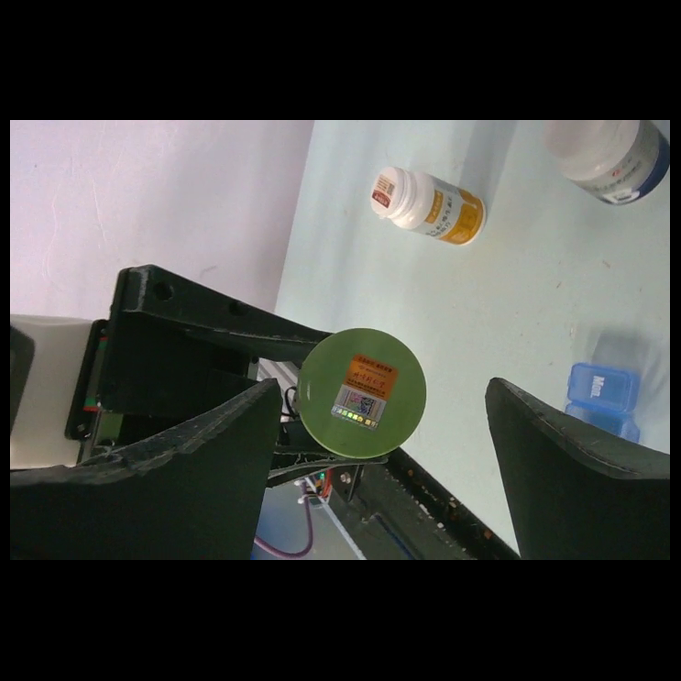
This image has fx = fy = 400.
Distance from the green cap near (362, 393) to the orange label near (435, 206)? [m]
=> around 0.23 metres
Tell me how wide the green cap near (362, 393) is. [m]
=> around 0.05 metres
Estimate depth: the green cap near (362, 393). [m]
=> around 0.15 metres
